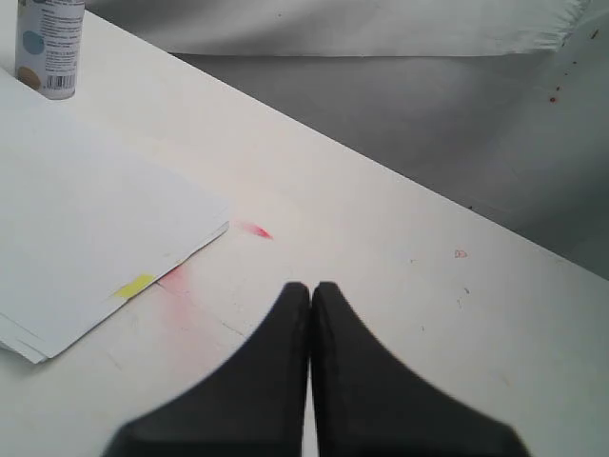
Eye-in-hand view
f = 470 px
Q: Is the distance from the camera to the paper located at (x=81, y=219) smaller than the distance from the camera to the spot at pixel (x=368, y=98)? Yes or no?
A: Yes
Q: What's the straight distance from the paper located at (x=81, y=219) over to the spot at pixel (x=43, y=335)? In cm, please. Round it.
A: Around 11 cm
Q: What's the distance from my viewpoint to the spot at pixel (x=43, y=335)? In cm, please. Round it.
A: Around 29 cm
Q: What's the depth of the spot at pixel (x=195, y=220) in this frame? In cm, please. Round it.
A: Around 42 cm
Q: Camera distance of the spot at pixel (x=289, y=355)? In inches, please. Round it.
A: Around 3 in
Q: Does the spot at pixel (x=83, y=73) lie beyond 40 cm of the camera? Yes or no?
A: Yes
